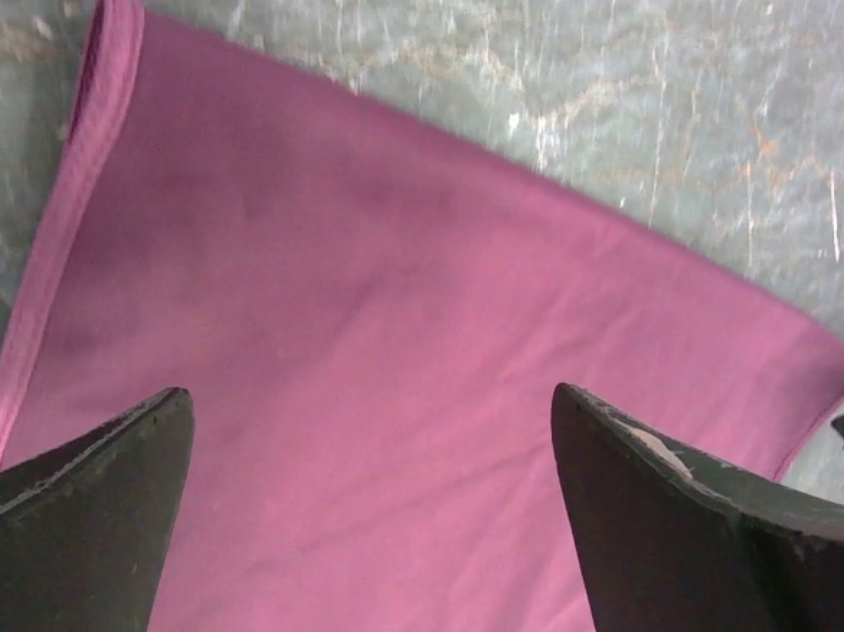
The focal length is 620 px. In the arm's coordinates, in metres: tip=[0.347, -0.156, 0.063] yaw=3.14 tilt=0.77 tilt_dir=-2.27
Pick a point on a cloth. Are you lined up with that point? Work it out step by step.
Cloth: pixel (301, 261)
Spot straight below the gripper: (280, 339)
Gap right in the picture ≈ 0.008 m
Gap up in the picture ≈ 0.024 m
Picture right, in the arm's axes = (cos(yaw), sin(yaw)) = (cos(3.14), sin(3.14)) = (-1.000, 0.002)
Picture up, in the arm's axes = (-sin(yaw), cos(yaw)) = (-0.002, -1.000)
Move = gap right × picture right + gap up × picture up = 0.008 × (-1.000, 0.002) + 0.024 × (-0.002, -1.000) = (-0.008, -0.024) m
Target = tip + move = (0.347, -0.156) + (-0.008, -0.024) = (0.339, -0.180) m
Length of the move = √((-0.008)² + (-0.024)²) = 0.025 m
Lined up (within 0.02 m)? 0.025 ≥ 0.02, so no
